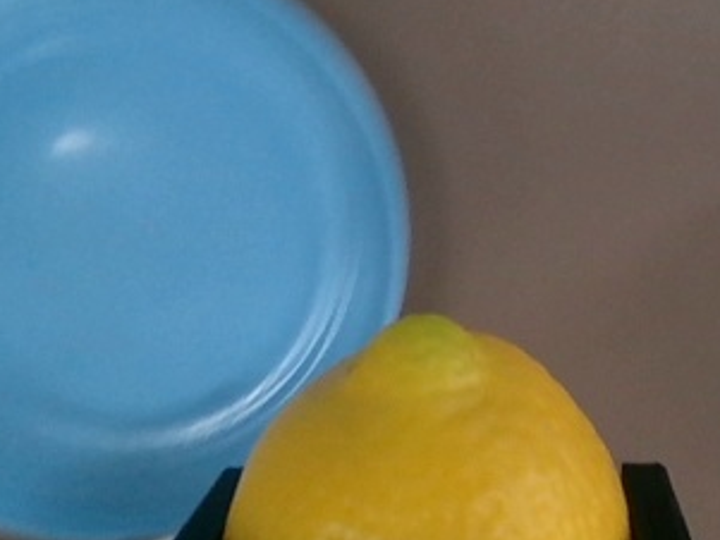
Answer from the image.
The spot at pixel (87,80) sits 12.4 inches from the camera.
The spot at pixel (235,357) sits 12.9 inches from the camera.
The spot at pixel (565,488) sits 4.8 inches from the camera.
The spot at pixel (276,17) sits 11.8 inches from the camera.
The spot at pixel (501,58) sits 12.4 inches from the camera.
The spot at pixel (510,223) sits 12.8 inches from the camera.
